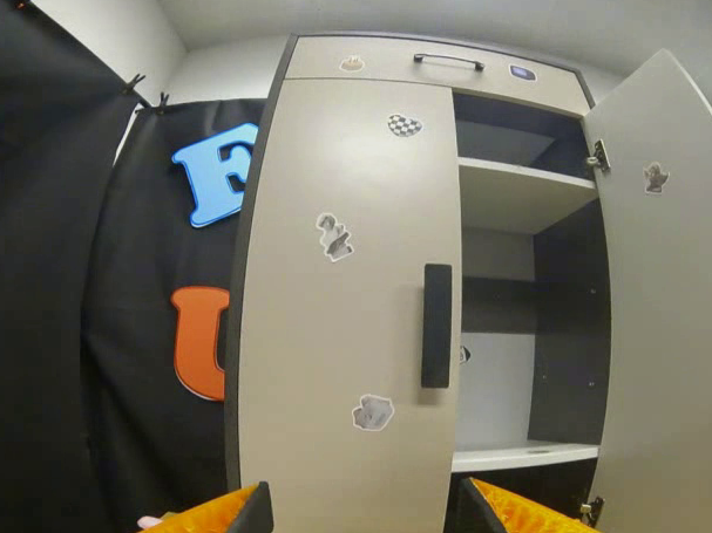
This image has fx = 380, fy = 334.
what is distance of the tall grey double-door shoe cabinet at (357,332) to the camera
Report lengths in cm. 39.9 cm
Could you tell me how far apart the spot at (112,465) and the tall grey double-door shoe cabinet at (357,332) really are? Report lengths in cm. 83.3 cm
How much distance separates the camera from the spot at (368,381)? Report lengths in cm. 38.7 cm
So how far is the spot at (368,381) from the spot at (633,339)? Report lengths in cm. 34.0 cm
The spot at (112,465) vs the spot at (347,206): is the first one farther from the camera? yep
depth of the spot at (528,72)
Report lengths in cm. 51.6 cm
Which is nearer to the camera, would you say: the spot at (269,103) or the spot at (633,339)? the spot at (633,339)
